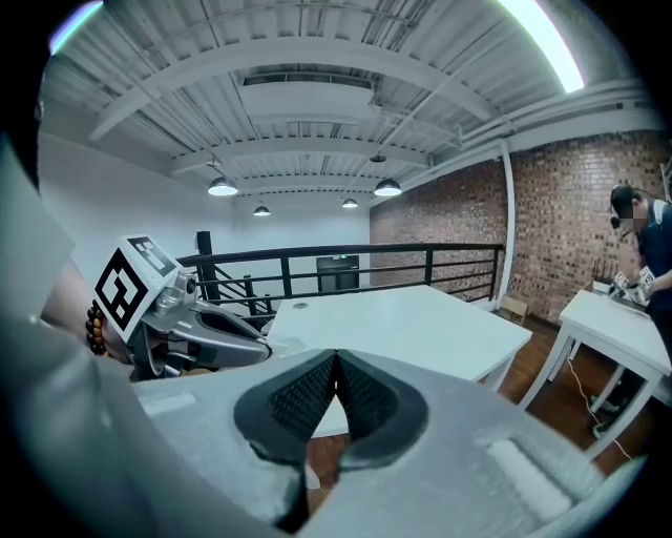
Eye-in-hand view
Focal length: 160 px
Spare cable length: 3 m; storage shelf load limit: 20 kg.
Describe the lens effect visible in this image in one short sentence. The view is strongly curved by a fisheye lens, with dark corners.
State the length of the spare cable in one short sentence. The spare cable is 3 m long.
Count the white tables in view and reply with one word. Two
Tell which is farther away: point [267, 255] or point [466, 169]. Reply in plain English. Point [466, 169] is more distant.
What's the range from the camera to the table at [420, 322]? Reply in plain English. Depth: 0.50 meters.
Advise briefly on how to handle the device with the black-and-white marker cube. Hold its body; keep the markers uncovered.
